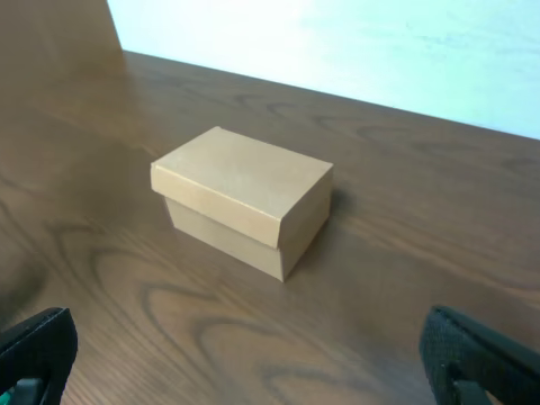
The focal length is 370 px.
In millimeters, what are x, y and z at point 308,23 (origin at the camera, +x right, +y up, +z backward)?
(79, 373, -760)

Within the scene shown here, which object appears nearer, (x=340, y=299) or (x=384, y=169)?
(x=340, y=299)

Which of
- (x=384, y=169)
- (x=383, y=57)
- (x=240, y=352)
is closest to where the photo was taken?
(x=240, y=352)

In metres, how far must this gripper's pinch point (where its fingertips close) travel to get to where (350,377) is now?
0.340

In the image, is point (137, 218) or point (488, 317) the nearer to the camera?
point (488, 317)

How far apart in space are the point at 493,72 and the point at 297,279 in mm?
496

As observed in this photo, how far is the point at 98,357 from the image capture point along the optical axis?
0.412 meters

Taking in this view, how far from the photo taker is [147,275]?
0.492m

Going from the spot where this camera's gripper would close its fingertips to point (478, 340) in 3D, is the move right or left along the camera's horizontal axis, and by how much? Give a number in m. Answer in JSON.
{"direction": "right", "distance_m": 0.048}

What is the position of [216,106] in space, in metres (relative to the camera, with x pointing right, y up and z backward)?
(-0.120, 0.215, -0.808)

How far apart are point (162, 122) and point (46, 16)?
19.06 inches

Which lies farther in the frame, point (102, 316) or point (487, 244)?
point (487, 244)

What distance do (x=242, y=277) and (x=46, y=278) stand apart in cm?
28.1

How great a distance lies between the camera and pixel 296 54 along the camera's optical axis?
2.674 feet

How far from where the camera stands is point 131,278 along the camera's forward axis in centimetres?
48.8

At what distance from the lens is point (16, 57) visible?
2.872 ft

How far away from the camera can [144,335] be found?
42.9 cm

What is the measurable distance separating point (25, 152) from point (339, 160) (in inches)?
25.15

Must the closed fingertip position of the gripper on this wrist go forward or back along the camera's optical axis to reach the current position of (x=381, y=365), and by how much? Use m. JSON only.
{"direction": "forward", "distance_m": 0.300}

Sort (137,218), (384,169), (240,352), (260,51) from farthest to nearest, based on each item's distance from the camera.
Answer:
1. (260,51)
2. (384,169)
3. (137,218)
4. (240,352)

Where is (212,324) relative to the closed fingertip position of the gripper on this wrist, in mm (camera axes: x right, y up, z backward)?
(-64, -112, -341)

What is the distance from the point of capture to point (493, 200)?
0.556 meters

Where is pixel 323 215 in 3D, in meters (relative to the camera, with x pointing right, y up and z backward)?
(0.074, -0.018, -0.517)

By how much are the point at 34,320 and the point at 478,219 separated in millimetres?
569

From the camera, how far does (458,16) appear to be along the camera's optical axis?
2.030 ft

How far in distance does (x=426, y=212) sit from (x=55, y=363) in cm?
54.1

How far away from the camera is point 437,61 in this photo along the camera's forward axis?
67.5 cm
